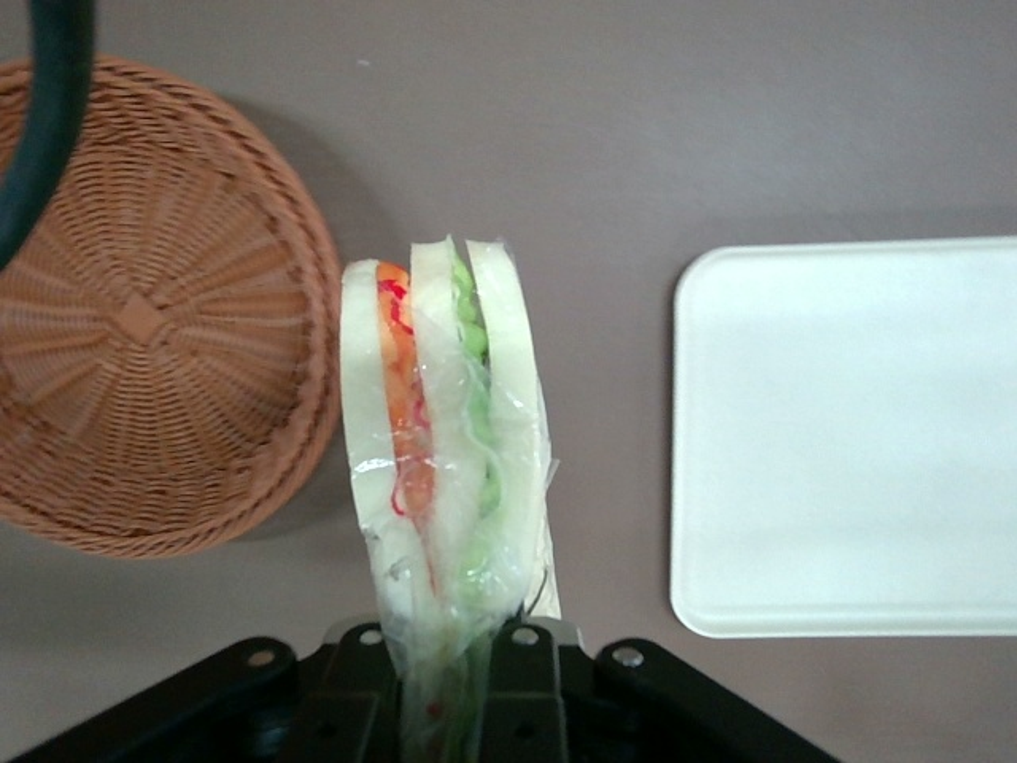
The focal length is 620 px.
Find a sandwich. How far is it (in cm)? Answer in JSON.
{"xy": [447, 461], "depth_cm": 12.1}
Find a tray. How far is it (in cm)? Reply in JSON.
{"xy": [850, 431], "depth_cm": 40.3}
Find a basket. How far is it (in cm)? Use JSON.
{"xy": [151, 310], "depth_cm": 39.3}
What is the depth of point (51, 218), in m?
0.39
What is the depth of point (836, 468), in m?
0.41
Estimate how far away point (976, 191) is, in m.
0.37
